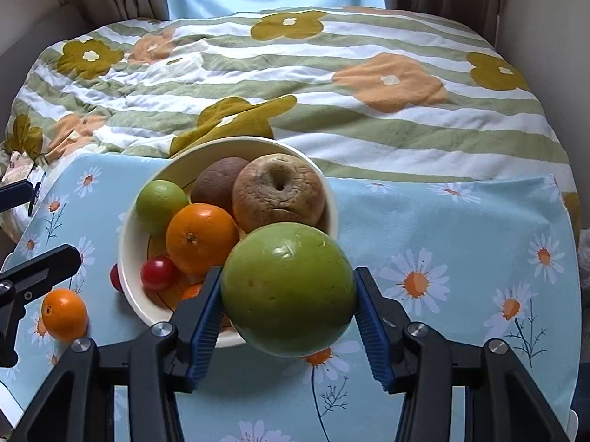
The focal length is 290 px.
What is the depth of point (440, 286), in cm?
20.8
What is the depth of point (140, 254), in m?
0.25
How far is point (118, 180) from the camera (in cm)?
33.2
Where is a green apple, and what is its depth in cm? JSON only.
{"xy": [289, 289], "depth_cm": 8.7}
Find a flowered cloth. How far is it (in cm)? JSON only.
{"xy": [449, 238], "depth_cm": 23.0}
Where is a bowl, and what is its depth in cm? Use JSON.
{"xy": [129, 220], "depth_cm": 24.8}
